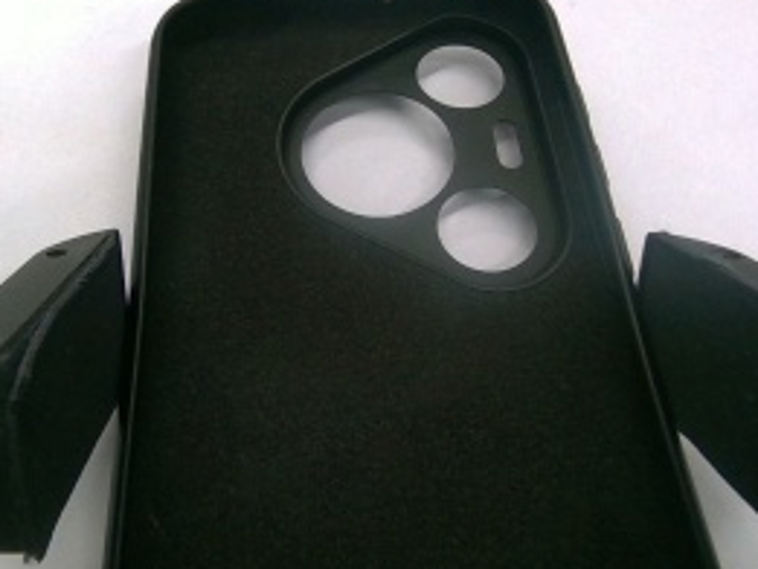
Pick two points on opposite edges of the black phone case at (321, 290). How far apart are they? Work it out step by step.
Real size ≈ 7.6 cm
Edge pixels: (135, 290), (631, 290)
Size in pixels = 631 - 135 = 496 px
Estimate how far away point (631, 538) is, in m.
0.078
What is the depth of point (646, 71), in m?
0.135
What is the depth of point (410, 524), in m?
0.079
